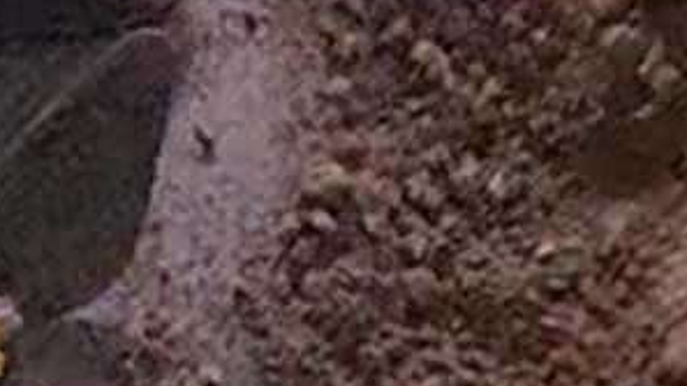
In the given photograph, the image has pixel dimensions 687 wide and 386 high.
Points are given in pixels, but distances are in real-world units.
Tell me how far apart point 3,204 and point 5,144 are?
29 mm

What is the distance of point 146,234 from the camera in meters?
0.75

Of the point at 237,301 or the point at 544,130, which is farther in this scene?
the point at 544,130

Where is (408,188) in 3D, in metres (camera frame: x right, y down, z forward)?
(0.032, -0.002, 0.793)

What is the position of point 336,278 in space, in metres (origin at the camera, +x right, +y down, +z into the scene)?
(-0.003, 0.040, 0.746)

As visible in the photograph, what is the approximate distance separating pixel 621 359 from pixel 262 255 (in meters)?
0.17

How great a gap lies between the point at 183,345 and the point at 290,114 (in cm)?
13.6

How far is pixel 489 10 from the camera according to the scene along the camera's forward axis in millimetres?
839

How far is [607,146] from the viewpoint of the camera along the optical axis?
0.81 meters

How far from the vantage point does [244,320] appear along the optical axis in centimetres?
73.7

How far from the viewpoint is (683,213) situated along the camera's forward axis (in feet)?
2.61

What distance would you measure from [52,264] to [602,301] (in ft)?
0.86

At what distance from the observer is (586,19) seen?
2.746ft

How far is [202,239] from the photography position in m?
0.75

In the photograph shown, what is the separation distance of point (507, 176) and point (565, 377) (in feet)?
0.36

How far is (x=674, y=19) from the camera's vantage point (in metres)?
0.83

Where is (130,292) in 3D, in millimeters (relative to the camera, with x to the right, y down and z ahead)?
(-99, 46, 739)

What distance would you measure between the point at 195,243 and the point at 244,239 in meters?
0.02

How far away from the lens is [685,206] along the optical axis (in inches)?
31.41
